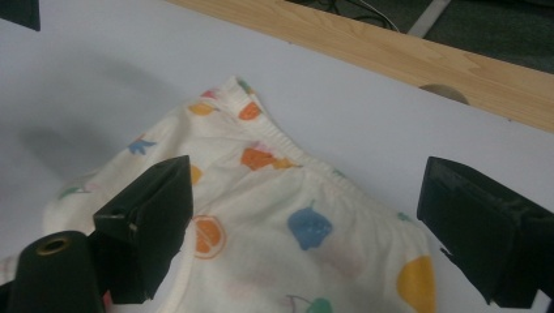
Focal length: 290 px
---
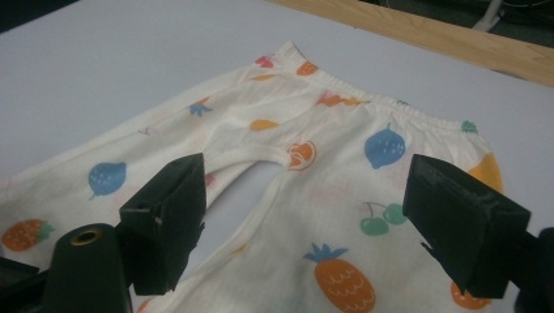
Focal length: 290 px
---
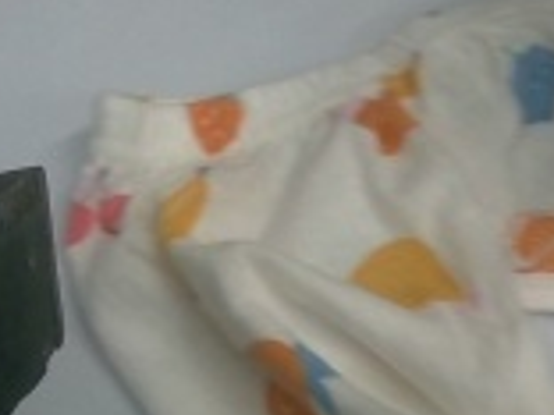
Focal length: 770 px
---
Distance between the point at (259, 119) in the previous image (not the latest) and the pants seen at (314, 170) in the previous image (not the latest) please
6.4 cm.
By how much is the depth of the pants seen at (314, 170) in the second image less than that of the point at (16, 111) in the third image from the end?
7.1 cm.
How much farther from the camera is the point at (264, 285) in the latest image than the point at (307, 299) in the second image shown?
4.1 cm.
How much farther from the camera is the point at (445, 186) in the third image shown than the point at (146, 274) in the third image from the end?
15.2 cm.
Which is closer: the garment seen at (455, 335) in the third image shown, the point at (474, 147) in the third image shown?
The garment seen at (455, 335) in the third image shown.
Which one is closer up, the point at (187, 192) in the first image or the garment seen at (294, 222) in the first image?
The point at (187, 192) in the first image.
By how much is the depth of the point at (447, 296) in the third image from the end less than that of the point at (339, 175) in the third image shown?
7.1 cm.
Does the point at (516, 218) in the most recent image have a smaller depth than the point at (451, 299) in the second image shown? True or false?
False.
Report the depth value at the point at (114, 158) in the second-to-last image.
22.5 cm.
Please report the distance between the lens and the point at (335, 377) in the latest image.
17.5 cm.
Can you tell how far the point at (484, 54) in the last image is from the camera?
25.7 cm.
